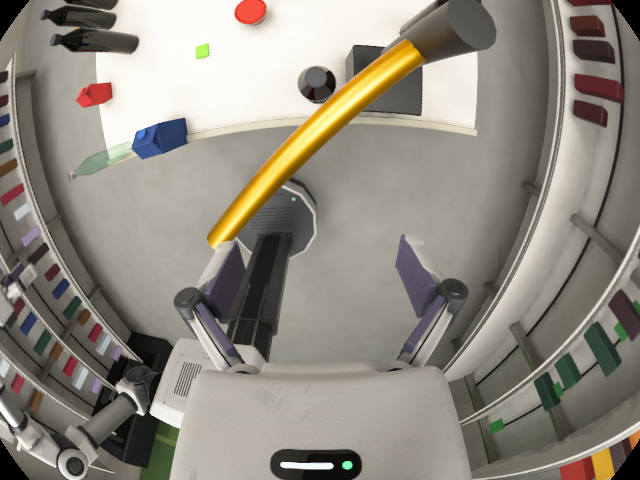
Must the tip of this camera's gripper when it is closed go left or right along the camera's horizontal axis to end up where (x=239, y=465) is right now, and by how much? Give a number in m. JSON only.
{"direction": "left", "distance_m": 0.017}

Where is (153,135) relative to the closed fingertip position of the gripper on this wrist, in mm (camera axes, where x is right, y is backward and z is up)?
(-432, -298, 280)

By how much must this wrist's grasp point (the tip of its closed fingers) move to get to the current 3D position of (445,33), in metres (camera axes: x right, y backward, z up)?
(0.102, 0.027, 0.176)

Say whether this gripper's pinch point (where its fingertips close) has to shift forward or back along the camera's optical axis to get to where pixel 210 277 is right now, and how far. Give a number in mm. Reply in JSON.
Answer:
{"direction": "back", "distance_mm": 34}

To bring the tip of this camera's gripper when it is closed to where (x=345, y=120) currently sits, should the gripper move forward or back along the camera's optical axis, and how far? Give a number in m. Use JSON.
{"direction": "forward", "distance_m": 0.086}

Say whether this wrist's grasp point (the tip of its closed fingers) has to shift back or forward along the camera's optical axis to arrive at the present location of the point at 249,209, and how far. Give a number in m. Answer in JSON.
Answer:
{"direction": "forward", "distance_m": 0.141}

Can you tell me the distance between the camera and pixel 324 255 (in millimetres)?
1838

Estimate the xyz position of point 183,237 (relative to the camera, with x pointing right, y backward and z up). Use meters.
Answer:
(-1.194, -1.741, 0.022)

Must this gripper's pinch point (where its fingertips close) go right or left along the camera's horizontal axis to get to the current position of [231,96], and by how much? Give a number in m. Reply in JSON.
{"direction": "left", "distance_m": 0.262}

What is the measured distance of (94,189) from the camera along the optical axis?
4.677 feet

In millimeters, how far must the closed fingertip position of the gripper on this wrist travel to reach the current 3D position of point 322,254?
1699

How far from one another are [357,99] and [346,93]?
0.044 feet

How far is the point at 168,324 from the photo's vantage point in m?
2.525

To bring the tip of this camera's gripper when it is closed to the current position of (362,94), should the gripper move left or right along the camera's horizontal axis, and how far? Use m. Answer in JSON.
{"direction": "right", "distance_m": 0.045}

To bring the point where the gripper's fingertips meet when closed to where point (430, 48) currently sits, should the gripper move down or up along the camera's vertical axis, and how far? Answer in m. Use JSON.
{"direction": "up", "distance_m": 0.195}

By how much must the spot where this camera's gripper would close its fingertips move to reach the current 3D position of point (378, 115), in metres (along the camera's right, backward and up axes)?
(0.172, -0.448, 0.374)

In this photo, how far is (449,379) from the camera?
2171 mm

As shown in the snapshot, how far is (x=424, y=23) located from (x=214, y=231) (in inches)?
14.03

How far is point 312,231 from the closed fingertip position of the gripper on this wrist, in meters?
1.283
